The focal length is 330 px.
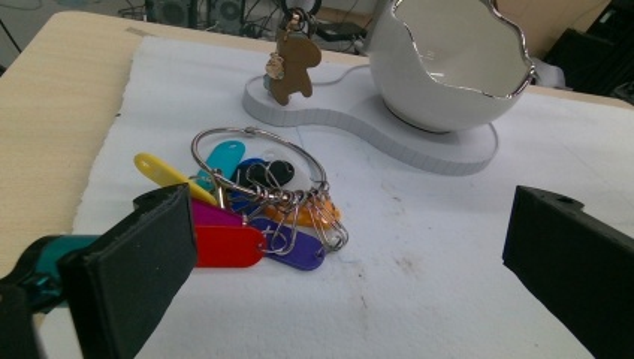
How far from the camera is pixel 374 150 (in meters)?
0.275

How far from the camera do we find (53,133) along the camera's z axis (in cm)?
22.4

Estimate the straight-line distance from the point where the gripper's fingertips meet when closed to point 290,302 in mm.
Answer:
76

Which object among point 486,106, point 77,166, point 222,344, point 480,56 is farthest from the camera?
point 480,56

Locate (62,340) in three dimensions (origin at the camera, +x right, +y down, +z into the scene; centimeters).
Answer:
(-9.5, 6.0, 12.0)

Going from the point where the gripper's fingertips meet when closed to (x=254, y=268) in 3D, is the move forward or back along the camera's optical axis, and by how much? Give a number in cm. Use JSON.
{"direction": "forward", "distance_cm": 5.7}

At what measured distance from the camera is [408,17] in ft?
0.949

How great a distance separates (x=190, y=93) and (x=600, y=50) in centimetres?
296.0

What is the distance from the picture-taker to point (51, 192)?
7.56 inches

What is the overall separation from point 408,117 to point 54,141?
0.267 meters

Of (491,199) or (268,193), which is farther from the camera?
(491,199)

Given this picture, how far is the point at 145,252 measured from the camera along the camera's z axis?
2.71 inches

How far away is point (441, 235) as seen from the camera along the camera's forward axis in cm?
22.4

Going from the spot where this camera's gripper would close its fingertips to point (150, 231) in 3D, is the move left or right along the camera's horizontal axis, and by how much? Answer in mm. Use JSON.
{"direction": "left", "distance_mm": 46}

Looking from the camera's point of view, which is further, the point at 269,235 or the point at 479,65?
the point at 479,65

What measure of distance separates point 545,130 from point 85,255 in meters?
0.485

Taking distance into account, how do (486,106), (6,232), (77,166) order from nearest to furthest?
(6,232)
(77,166)
(486,106)

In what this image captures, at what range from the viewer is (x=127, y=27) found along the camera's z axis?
0.356 metres

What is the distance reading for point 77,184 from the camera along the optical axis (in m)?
0.200

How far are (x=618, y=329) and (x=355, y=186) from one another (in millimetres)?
180

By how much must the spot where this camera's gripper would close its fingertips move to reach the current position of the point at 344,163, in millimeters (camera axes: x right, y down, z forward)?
(12, -20, 139)

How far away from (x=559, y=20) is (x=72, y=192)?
321.3cm

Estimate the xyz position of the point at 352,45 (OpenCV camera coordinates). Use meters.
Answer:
(0.228, -0.873, 2.111)

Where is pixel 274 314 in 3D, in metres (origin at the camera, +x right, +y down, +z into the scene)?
(-0.021, 0.065, 0.156)

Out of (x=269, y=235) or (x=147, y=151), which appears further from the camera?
(x=147, y=151)

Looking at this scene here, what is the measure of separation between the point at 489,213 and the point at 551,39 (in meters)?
3.040

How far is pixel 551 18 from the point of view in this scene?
2415 mm
